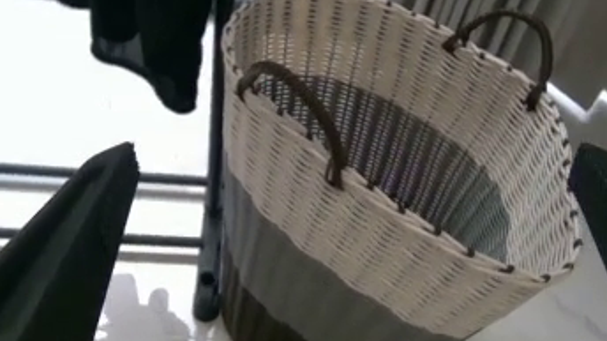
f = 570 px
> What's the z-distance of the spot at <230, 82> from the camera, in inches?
Maybe 22.8 in.
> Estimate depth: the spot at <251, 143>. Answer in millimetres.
Estimated at 578 mm.
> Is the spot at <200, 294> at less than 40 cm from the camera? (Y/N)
N.
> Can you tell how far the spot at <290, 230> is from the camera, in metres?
The depth is 0.602 m.
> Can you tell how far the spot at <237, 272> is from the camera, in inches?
Depth: 29.6 in.
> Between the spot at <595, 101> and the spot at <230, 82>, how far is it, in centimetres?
It comes to 120.2 cm.
